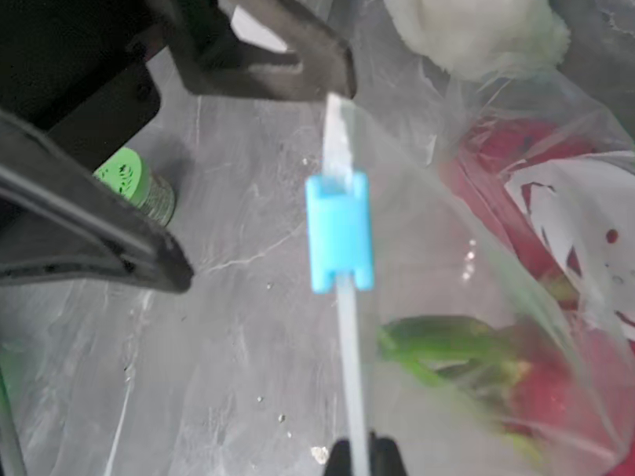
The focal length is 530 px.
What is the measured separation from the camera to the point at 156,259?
0.312 feet

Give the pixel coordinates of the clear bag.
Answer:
[599, 232]

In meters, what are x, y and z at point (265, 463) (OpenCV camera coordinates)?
(-0.033, 0.137, 0.373)

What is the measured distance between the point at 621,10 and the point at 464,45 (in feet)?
0.493

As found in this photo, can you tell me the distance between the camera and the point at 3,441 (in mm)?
459

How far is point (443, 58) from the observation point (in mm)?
385

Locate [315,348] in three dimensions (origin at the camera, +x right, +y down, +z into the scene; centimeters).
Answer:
(0.1, 7.1, 39.0)

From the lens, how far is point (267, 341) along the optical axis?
16.02 inches

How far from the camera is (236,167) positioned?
1.596ft

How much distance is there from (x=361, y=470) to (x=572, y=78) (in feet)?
1.286

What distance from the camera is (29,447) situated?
44.9 cm

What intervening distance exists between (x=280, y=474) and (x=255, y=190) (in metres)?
0.211

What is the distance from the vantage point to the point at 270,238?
44.3cm

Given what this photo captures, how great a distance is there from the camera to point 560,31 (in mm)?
392

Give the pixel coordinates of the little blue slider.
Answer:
(337,232)

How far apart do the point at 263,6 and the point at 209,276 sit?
1.152 feet
